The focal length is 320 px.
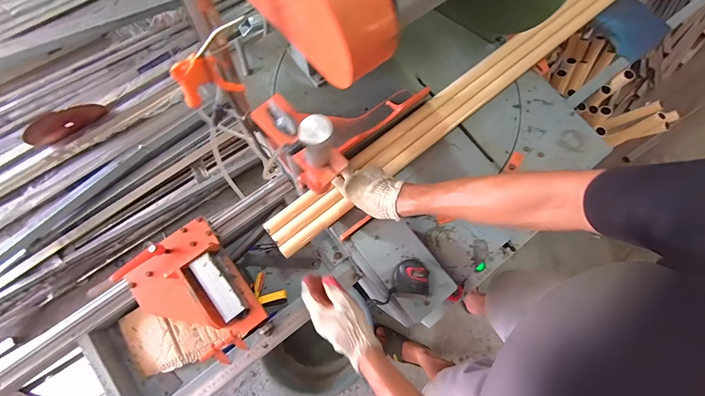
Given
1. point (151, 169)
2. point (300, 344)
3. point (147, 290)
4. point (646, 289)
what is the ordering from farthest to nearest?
point (151, 169) → point (300, 344) → point (147, 290) → point (646, 289)

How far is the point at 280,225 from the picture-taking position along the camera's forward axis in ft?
2.080

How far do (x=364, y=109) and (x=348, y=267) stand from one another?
36.0cm

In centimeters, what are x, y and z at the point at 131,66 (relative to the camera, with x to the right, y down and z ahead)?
(-88.0, -52.5, 127.4)

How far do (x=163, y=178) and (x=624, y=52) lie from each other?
5.096 ft

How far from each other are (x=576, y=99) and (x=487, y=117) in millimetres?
263

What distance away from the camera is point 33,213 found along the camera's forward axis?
1.158 metres

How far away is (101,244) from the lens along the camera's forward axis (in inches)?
48.48

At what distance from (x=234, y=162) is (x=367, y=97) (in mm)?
778

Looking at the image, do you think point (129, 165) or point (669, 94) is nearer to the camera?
point (129, 165)

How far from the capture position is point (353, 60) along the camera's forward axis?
0.341m

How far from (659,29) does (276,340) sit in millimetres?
1196

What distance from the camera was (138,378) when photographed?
671 mm

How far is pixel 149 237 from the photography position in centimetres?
128.2

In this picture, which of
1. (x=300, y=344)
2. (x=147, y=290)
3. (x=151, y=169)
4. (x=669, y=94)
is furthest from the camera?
(x=669, y=94)

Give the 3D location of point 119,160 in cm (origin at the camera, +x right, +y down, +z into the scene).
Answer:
(-86.3, -13.9, 118.5)

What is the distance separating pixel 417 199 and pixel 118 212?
4.074ft

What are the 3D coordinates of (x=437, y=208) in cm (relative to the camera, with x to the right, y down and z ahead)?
(13.1, 1.6, 49.6)

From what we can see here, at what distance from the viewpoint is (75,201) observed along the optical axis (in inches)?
46.31

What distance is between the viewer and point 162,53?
4.271 feet

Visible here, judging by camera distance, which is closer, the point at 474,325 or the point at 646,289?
the point at 646,289

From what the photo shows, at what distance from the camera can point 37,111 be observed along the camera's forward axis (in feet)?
3.987

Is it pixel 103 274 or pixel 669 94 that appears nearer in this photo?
pixel 103 274
